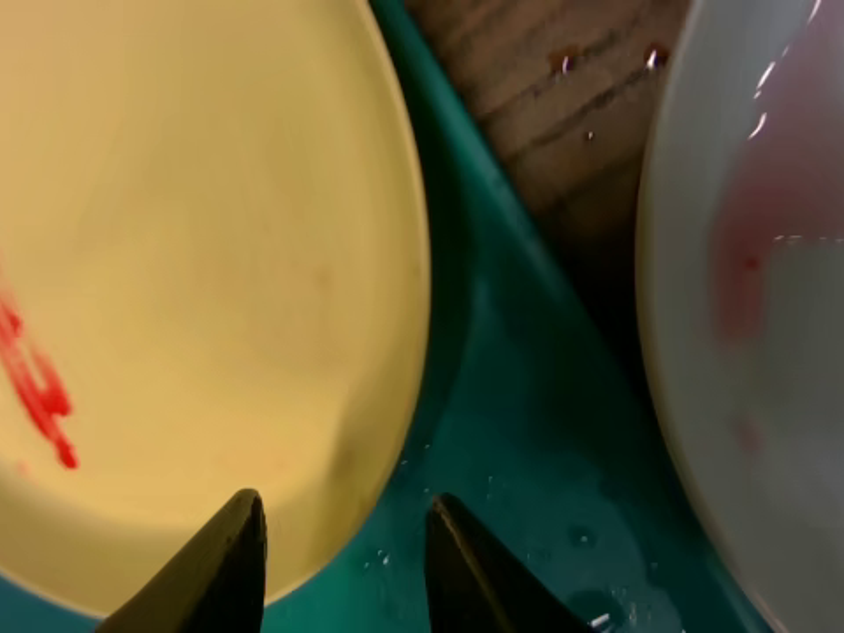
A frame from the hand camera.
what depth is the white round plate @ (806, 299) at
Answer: Approximately 8.9 centimeters
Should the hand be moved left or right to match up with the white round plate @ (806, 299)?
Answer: Right
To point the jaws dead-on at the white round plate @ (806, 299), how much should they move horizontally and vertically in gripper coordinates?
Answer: 7.3 centimeters right; 3.6 centimeters up
